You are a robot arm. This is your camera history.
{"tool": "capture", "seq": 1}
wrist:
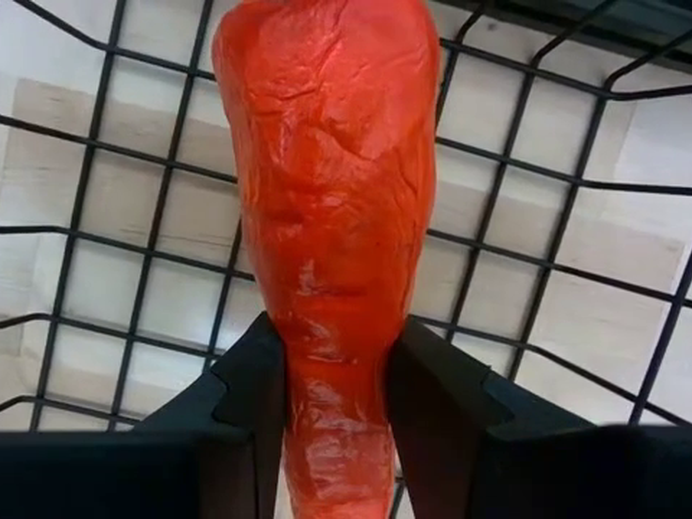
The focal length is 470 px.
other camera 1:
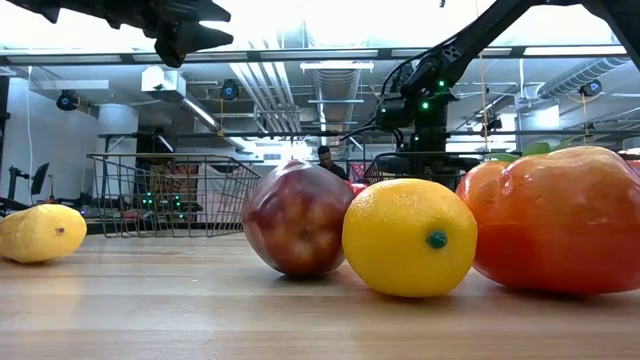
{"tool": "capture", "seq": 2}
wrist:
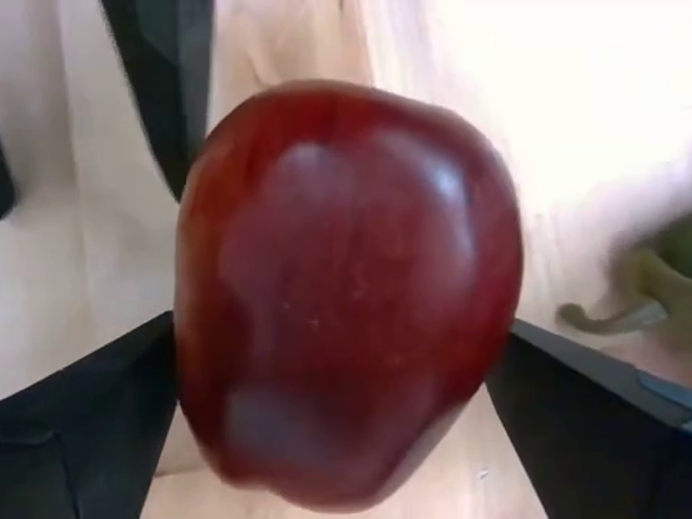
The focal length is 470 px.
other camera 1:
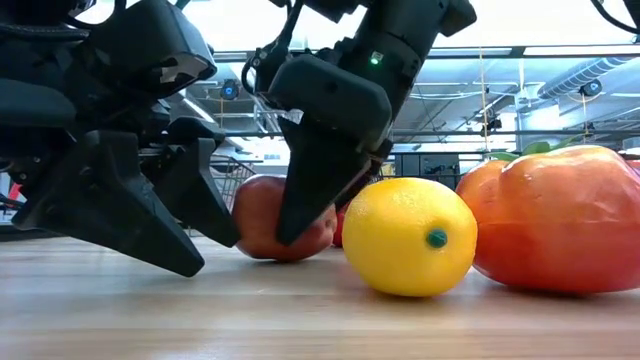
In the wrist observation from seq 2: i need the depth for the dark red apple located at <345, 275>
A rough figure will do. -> 7 cm
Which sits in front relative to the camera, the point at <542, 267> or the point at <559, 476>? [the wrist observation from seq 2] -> the point at <559, 476>
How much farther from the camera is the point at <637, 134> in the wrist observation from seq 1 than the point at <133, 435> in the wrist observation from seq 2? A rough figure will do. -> 9 cm
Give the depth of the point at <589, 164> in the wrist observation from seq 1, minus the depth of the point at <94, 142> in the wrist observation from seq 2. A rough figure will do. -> 4 cm
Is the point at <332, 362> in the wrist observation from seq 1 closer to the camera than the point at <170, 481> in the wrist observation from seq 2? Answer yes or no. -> yes
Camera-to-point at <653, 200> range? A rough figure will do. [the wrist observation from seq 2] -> 14 cm
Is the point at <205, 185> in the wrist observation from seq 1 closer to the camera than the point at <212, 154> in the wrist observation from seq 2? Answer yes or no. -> no
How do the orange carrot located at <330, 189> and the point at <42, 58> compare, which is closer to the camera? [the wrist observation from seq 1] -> the orange carrot located at <330, 189>
